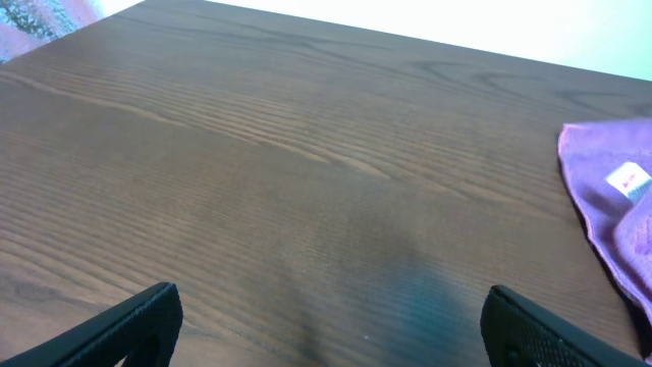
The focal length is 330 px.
- Which side should I shove the white label at (628, 178) from, left or right, so it slides out of the frame across the more distant side edge?
= right
- Suppose a camera move to centre the purple cloth at (601, 146) is too small. Which side of centre will the purple cloth at (601, 146) still be on, right or left?
= right
- Does hugging the right side of the frame give more or less clearance from the purple cloth at (601, 146) than hugging the left side?
= less
- Which side edge, left or right, could the white label at (628, 178) reach only after the longer sideways trip?
= left
